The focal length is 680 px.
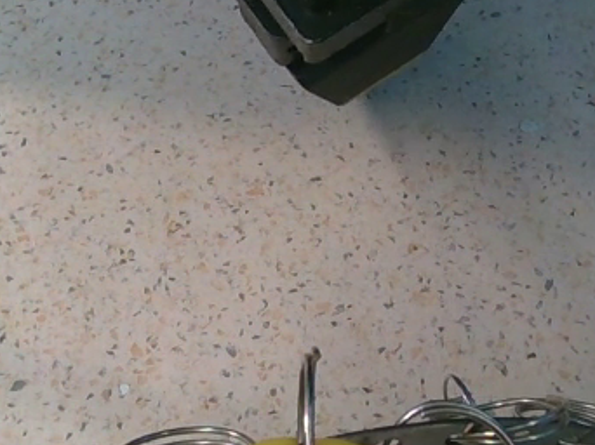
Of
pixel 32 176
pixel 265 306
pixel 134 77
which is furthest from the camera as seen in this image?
pixel 134 77

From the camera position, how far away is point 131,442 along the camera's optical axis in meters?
0.222

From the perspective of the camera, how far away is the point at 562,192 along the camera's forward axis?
0.273 m

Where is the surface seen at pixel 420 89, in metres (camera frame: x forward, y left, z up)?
(0.295, -0.053, 0.058)

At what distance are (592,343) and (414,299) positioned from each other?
65 mm

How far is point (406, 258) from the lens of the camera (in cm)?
25.7

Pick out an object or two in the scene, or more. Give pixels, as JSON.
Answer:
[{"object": "keyring", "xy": [307, 430]}]

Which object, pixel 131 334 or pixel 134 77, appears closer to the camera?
pixel 131 334

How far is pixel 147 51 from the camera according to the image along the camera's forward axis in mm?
301

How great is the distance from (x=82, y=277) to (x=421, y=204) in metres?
0.132

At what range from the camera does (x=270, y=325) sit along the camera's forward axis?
0.796ft

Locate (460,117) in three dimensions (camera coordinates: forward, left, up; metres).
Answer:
(0.289, -0.069, 0.045)

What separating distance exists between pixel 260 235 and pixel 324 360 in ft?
0.177

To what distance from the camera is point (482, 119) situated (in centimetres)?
28.9

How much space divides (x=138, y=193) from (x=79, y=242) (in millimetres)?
29

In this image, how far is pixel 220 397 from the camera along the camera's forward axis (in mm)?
230

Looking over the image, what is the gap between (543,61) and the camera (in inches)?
11.98

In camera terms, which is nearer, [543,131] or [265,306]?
[265,306]
